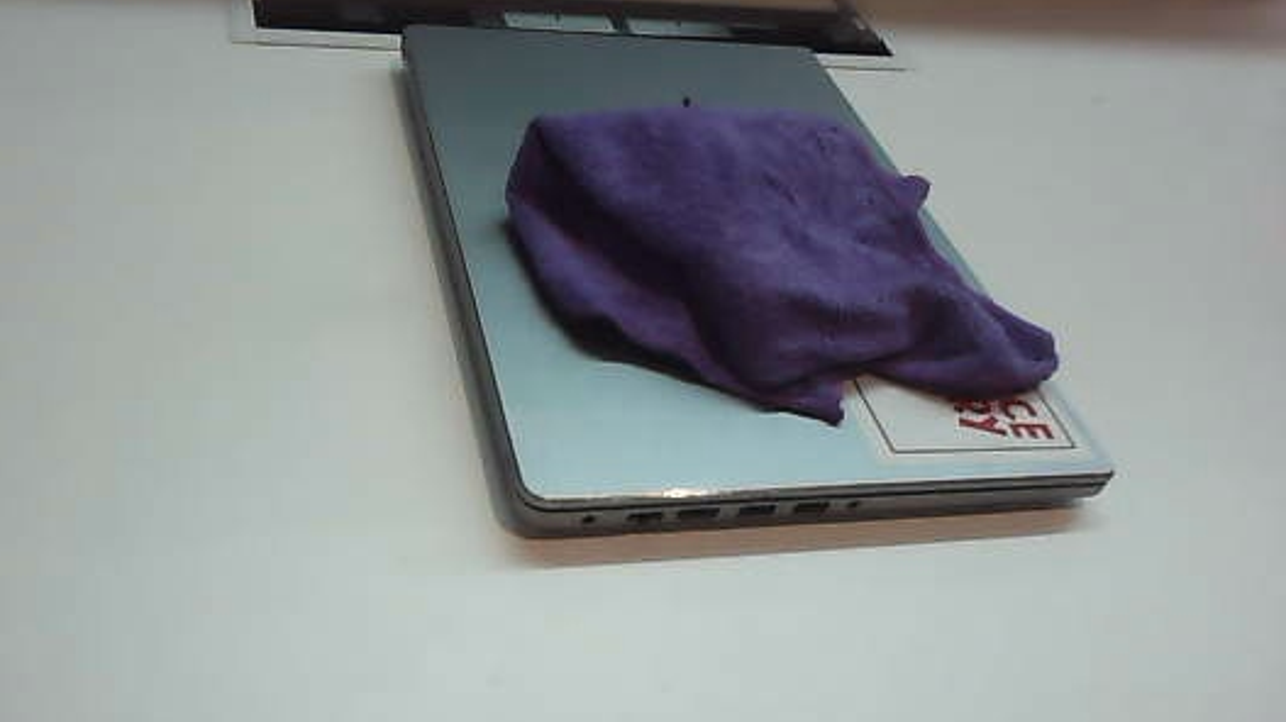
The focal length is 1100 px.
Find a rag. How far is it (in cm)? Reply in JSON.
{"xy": [765, 252], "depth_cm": 41.2}
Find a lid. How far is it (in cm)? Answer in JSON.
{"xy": [603, 413], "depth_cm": 39.5}
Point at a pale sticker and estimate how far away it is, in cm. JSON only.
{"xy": [969, 418], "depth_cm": 42.3}
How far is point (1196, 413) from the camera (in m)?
0.479
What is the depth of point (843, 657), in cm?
36.2
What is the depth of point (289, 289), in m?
0.450
